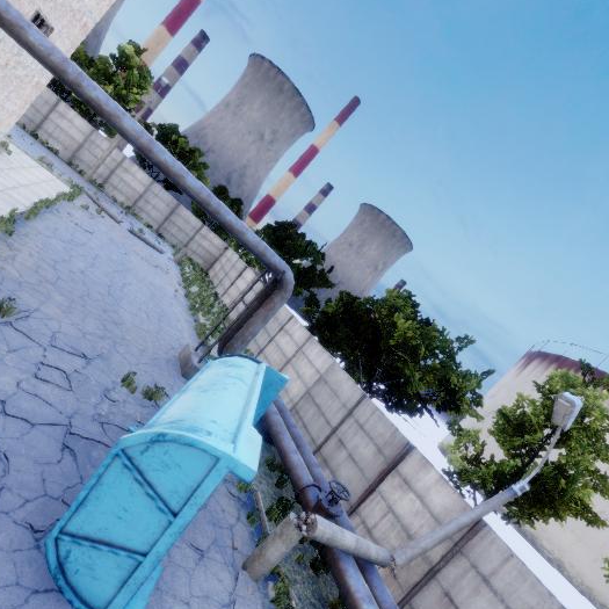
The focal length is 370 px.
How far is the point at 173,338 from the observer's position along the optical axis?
50.7 feet

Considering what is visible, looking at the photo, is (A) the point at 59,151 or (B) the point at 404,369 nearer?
(B) the point at 404,369

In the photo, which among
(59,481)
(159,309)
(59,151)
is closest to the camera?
(59,481)

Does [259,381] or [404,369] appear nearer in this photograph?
[259,381]

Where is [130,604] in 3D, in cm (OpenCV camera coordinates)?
(-237, 409, 479)

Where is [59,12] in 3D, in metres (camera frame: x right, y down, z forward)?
(-9.43, -11.18, 14.92)

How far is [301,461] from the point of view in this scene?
1061cm

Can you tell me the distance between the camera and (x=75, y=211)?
2088 centimetres

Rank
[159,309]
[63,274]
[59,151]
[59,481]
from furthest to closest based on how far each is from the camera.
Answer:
[59,151] > [159,309] > [63,274] > [59,481]

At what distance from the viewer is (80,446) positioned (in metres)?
6.73

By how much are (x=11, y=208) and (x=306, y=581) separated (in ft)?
53.1

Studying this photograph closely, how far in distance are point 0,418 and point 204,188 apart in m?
7.84

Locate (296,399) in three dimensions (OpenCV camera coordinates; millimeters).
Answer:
(-393, 4447, 16963)

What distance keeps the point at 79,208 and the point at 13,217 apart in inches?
415

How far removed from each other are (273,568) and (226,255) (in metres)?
33.1

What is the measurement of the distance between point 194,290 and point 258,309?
14417 mm

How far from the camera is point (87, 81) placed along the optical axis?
9.57m

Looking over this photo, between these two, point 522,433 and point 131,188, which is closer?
point 522,433

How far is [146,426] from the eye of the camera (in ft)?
17.0

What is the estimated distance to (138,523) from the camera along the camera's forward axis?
4.48 meters

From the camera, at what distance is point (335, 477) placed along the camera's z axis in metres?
12.8

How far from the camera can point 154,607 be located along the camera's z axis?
5.21 m

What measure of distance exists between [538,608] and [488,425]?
77.2 meters
